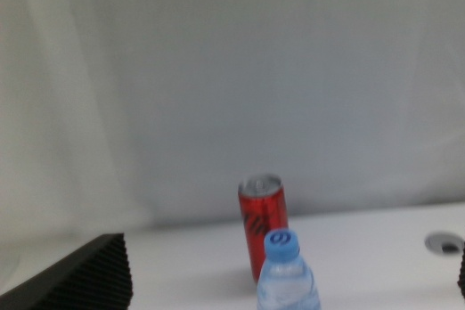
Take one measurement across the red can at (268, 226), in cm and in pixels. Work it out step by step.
True size ≈ 5.4 cm
Edges: (245, 230), (287, 223)
Size in pixels = √((287 - 245)² + (230 - 223)²) = 43 px
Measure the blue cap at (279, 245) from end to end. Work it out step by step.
True size ≈ 3.0 cm
Edges: (264, 248), (298, 242)
Size in pixels = √((298 - 264)² + (248 - 242)²) = 35 px
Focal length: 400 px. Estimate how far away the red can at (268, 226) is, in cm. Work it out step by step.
Depth = focal length × true size / size in pixels = 400 × 5.4 / 43 = 50.2 cm
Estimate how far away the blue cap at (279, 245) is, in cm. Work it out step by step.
Depth = focal length × true size / size in pixels = 400 × 3.0 / 35 = 34.3 cm
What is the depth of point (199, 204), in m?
0.70
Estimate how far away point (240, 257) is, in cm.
60.9
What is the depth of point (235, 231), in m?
0.67
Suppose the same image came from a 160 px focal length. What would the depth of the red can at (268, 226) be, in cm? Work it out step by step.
Depth = focal length × true size / size in pixels = 160 × 5.4 / 43 = 20.1 cm
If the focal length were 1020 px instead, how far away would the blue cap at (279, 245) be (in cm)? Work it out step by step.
Depth = focal length × true size / size in pixels = 1020 × 3.0 / 35 = 87.4 cm
